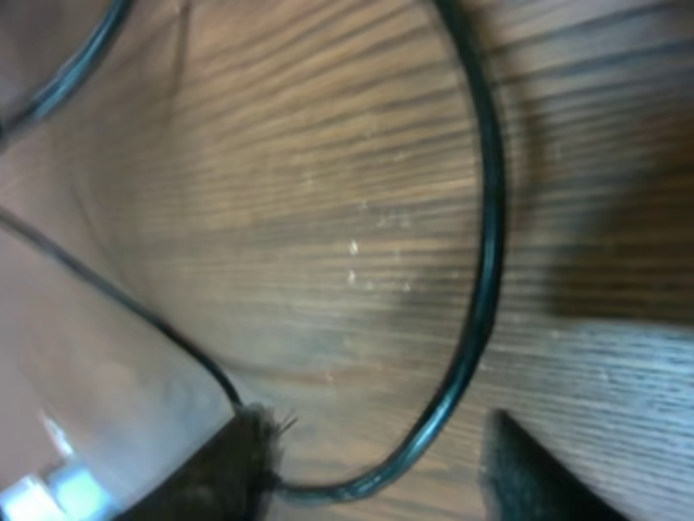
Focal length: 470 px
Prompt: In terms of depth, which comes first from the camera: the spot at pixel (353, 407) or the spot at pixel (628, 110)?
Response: The spot at pixel (628, 110)

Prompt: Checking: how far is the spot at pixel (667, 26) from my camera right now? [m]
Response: 0.071 metres

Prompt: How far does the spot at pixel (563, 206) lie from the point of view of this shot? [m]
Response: 0.094 metres

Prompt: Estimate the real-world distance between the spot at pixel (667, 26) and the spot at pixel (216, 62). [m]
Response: 0.120 metres

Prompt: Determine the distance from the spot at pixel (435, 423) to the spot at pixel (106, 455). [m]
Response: 0.506 metres

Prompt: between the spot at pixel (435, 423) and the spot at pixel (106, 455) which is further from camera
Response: The spot at pixel (106, 455)

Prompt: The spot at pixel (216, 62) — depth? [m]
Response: 0.145 metres

